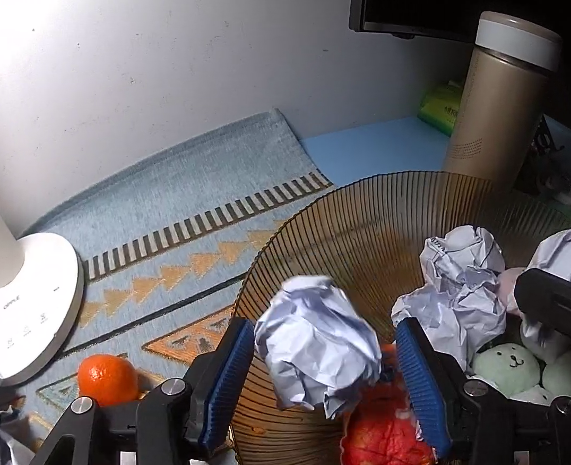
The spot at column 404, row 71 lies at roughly 16.2 inches from the camera.
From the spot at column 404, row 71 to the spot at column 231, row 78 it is 10.2 inches.
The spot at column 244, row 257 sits 10.3 inches from the camera.
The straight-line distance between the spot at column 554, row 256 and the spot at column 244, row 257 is 8.5 inches.
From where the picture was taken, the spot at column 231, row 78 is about 12.3 inches away.
